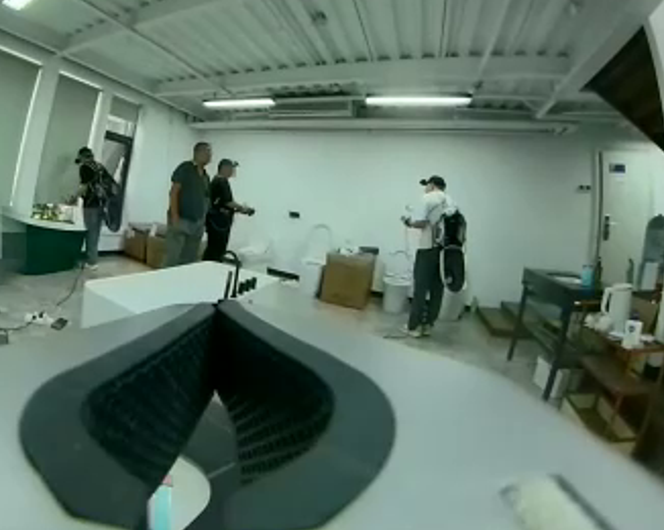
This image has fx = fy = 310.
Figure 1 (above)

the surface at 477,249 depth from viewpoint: 4.75 m.
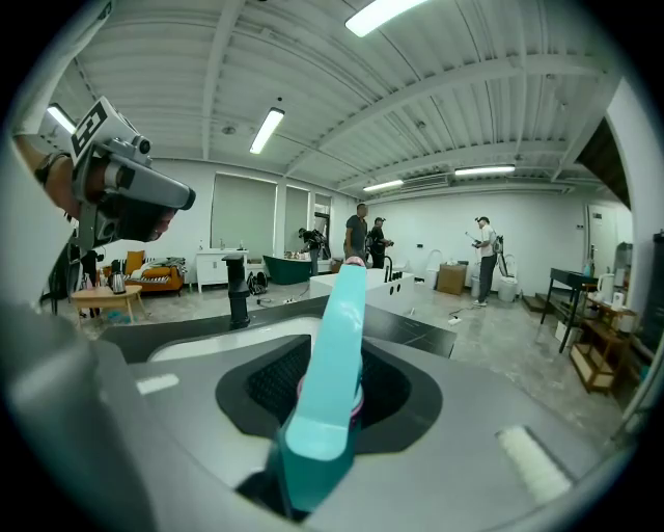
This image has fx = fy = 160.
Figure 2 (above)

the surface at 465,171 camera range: 2.30 m.
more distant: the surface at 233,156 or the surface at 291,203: The surface at 291,203.
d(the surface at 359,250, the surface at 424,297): 1.68 m.
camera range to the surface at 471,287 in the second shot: 3.01 m.
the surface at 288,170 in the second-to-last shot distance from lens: 5.16 m.
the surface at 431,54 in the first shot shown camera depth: 2.96 m.
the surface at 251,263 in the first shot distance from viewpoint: 4.87 m.
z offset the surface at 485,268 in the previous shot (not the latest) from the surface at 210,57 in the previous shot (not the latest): 1.72 m.
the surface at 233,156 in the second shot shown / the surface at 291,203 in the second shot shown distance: 2.03 m.
